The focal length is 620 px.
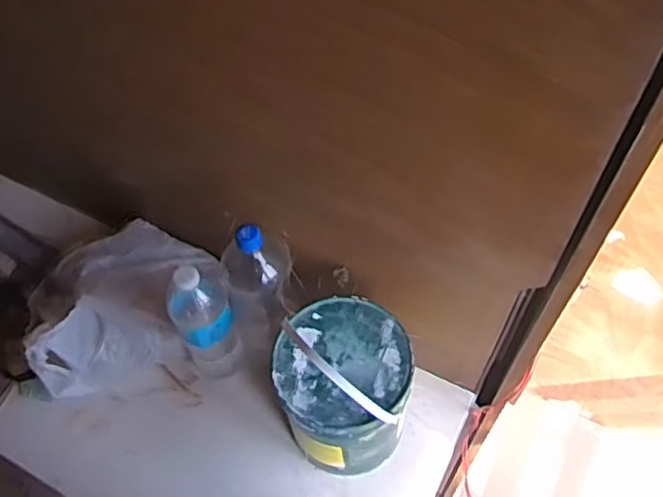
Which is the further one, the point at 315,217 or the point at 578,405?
the point at 578,405

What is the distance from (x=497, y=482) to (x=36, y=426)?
116.2 cm

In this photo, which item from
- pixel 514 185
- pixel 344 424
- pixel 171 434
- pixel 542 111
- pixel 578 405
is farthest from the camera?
pixel 578 405

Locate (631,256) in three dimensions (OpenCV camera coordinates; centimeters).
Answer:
(53.6, 1.4, 111.2)

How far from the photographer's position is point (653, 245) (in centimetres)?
106.7

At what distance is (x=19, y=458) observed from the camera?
0.87 meters

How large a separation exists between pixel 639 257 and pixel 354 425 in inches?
26.96

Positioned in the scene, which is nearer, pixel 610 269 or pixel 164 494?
pixel 164 494

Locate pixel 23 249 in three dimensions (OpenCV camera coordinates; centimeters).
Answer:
(-53.7, 0.2, 108.3)

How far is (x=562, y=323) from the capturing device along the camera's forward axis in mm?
1328

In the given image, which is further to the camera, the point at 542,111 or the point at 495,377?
the point at 495,377

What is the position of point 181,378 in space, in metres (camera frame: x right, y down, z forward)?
(-0.231, 0.200, 0.955)

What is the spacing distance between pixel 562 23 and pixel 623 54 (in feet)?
0.15

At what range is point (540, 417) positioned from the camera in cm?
164.3

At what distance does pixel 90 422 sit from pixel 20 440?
0.10 m

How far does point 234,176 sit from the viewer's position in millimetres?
830

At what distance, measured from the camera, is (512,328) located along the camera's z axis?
0.74 meters

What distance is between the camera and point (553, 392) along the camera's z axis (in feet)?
5.36

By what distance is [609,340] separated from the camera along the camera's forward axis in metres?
1.31

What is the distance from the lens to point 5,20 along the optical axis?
837mm

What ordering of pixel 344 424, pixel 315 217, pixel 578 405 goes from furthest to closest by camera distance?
1. pixel 578 405
2. pixel 315 217
3. pixel 344 424

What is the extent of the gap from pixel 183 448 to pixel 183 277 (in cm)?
28.4

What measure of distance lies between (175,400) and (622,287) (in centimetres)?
83.8
